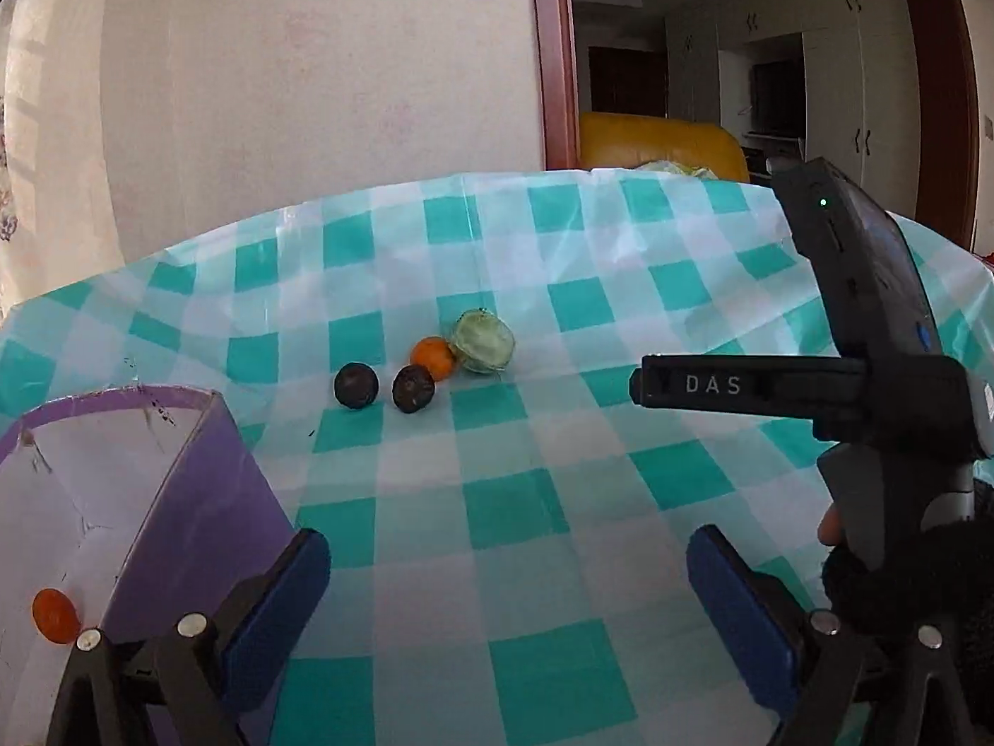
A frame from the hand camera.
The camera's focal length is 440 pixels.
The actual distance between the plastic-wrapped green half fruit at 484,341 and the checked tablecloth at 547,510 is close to 6.8 in.
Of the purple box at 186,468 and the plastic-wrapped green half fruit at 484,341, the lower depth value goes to the purple box.
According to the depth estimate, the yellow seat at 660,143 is 47.5 in from the camera.
